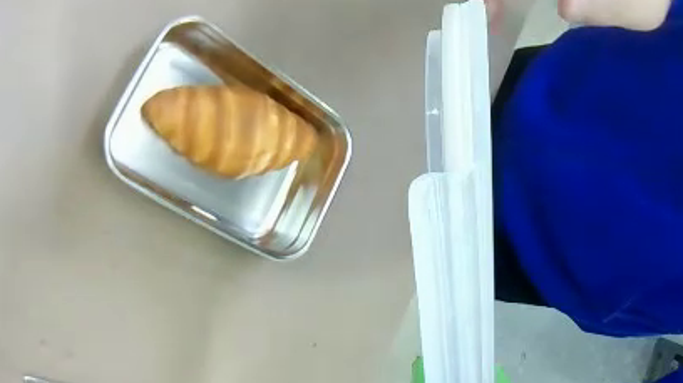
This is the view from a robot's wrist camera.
how wide would u say the croissant located at (235, 132) is
Answer in centimeters. Digits only.
Answer: 6.7
which is nearer, the croissant located at (235, 132) or the container located at (268, 213)
Answer: croissant
